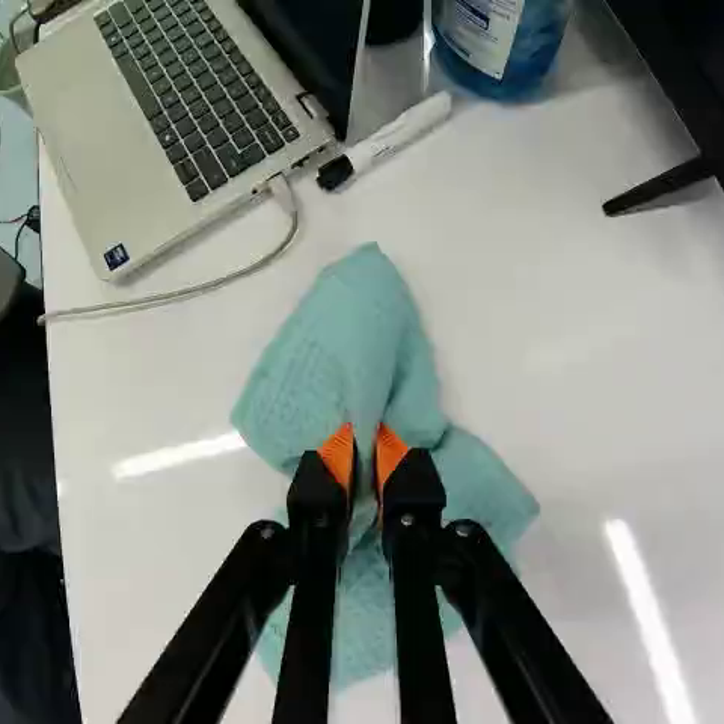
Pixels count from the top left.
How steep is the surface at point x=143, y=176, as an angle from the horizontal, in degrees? 1°
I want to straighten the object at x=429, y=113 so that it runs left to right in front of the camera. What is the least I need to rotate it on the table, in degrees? 32°
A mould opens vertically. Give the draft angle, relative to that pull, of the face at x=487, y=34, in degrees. 1°
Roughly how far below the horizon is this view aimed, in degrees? 74°
